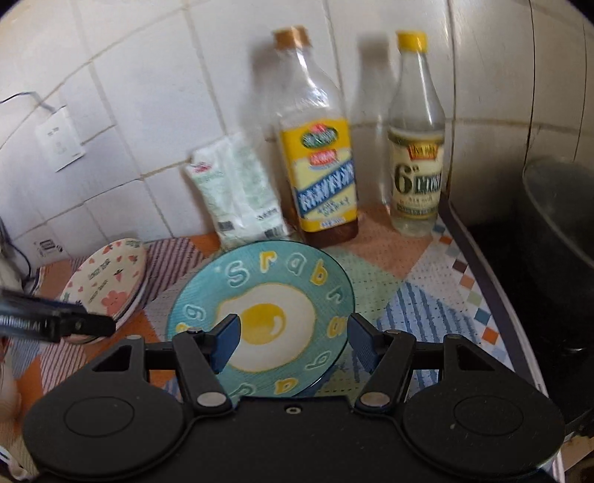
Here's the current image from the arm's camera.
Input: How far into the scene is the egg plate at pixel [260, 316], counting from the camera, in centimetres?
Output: 29.1 centimetres
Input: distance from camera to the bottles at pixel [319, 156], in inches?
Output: 10.8 inches
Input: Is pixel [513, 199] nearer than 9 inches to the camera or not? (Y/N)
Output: N
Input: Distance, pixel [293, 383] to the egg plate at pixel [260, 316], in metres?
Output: 0.093 metres
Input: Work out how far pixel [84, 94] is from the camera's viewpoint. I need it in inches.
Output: 10.2 inches
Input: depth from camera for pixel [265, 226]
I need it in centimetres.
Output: 35.8 centimetres
